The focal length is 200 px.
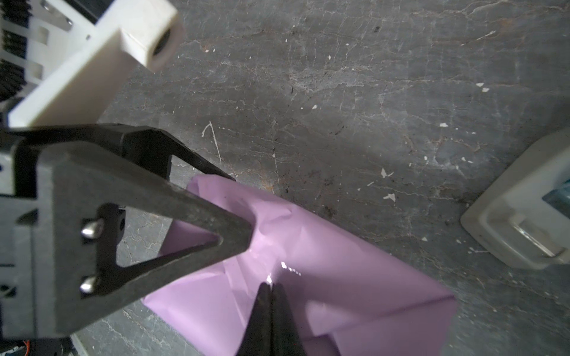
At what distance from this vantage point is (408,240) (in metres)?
0.195

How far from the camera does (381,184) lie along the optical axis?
0.213m

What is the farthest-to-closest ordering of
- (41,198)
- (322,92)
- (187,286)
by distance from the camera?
(322,92), (187,286), (41,198)

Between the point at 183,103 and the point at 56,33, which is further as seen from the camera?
the point at 183,103

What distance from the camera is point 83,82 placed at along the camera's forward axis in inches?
3.72

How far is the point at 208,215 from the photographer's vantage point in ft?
0.306

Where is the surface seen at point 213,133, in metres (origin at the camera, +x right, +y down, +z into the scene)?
(-0.087, -0.062, 0.292)

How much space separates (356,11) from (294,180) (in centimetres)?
23.3

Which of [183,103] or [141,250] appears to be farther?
[183,103]

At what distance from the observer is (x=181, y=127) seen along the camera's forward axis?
1.025ft

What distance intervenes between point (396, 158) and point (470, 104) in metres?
0.088

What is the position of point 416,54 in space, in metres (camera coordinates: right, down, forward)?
(0.168, -0.136, 0.233)

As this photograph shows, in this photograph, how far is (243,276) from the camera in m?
0.104

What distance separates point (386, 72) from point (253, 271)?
0.257 metres

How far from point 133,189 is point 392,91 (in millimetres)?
266

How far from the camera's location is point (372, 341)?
80 millimetres

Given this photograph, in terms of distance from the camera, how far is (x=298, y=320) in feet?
0.291
